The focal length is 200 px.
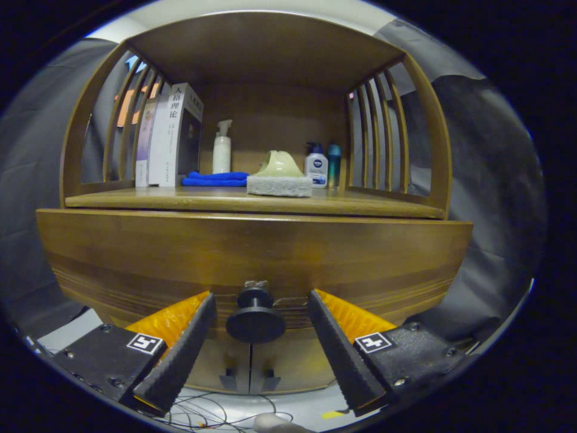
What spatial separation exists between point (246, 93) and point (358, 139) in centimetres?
34.9

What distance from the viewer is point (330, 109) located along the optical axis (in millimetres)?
503

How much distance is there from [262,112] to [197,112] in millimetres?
179

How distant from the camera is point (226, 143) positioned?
0.439 meters

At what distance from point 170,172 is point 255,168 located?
0.771 ft

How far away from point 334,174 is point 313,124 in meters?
0.176

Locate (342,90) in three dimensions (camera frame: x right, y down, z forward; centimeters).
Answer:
(18.5, -44.7, 47.4)

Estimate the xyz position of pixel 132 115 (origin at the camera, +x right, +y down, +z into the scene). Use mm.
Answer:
(-302, -245, 249)

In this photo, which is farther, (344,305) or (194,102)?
(194,102)

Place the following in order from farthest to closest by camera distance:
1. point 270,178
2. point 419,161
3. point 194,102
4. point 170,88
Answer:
point 419,161, point 194,102, point 170,88, point 270,178

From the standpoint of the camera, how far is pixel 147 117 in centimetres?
28.5

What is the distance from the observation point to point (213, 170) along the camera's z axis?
0.443 metres

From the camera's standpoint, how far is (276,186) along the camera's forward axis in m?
0.197

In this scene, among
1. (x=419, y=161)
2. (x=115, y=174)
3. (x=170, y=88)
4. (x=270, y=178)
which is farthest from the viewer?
(x=419, y=161)

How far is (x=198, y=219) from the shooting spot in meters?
0.133

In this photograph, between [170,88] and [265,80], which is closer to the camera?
[170,88]

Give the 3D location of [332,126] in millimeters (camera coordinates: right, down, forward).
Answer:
(136, -301, 515)

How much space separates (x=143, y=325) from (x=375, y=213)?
220 mm

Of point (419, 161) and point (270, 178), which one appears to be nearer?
point (270, 178)

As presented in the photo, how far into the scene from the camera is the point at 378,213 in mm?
190

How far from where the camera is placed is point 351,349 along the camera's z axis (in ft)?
0.225

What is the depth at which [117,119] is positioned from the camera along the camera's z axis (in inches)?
8.08

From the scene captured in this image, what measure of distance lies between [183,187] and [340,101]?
0.536 meters
